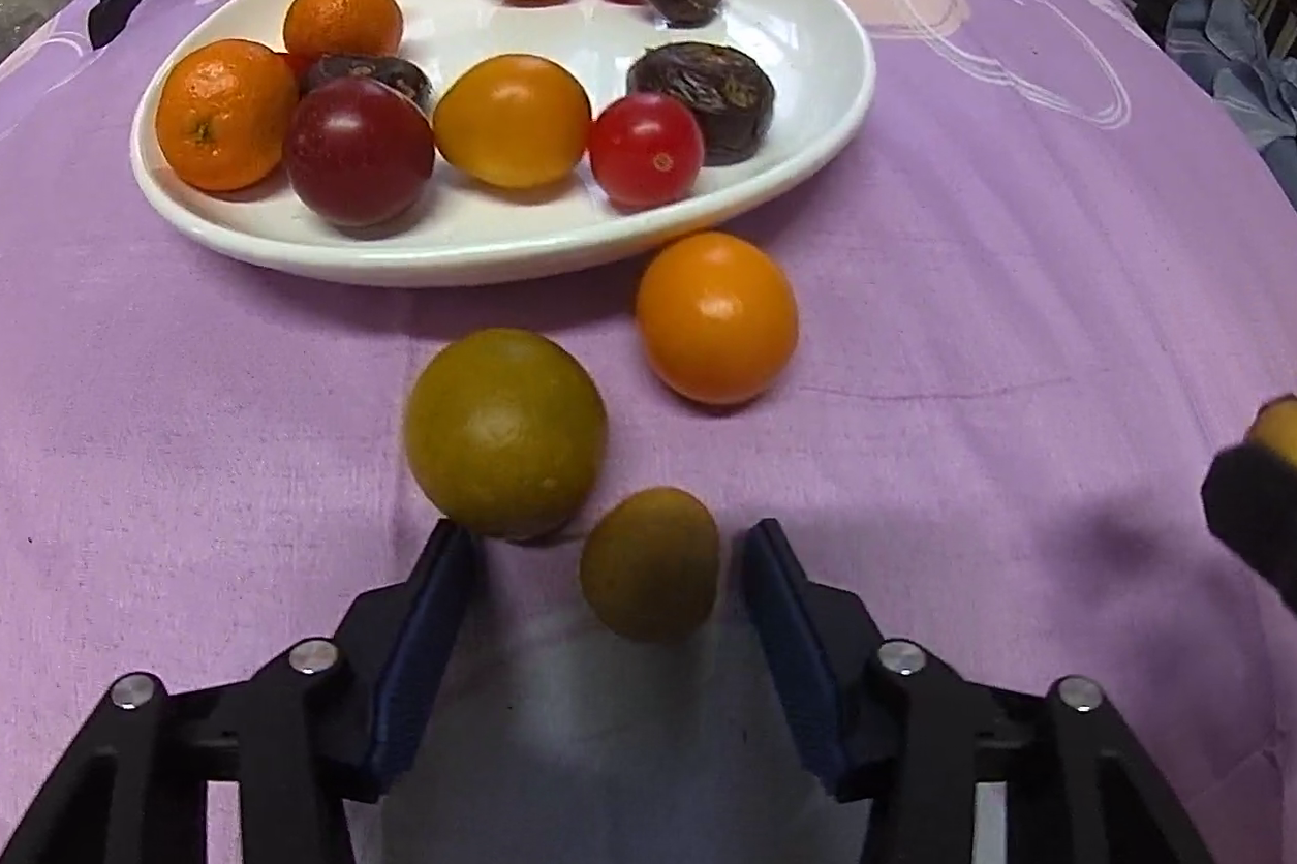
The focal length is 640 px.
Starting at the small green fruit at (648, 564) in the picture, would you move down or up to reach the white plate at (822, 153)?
up
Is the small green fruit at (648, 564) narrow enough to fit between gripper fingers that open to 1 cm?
no
